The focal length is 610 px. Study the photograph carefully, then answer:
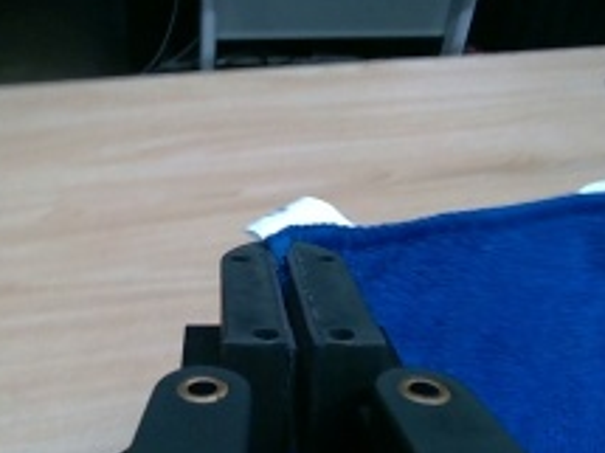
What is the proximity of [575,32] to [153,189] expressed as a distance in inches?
96.70

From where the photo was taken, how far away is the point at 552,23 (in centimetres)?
240.5

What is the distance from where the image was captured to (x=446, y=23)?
188.3 cm

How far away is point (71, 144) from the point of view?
38.5 cm

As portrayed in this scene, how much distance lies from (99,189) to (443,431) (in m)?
0.315

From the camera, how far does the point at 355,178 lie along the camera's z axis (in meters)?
0.387

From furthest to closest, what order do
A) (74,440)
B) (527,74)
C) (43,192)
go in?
(527,74), (43,192), (74,440)

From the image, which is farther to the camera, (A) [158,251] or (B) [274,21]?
(B) [274,21]

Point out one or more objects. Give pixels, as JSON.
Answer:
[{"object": "towel", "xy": [592, 313]}, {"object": "small white tag", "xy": [299, 215]}]

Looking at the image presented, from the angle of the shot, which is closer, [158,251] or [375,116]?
[158,251]

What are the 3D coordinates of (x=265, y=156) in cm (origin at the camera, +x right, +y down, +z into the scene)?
(-2.5, -4.5, 40.0)

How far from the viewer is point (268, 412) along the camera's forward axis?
0.078 m

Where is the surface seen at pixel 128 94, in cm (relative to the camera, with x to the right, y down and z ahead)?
(-13.2, -10.0, 45.4)

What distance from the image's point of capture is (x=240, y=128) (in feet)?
1.402

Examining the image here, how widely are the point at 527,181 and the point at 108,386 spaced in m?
0.291

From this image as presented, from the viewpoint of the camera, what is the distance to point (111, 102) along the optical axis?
44.0 cm

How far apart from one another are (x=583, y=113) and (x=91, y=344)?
1.357 feet

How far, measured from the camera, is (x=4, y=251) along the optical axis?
29.4 cm
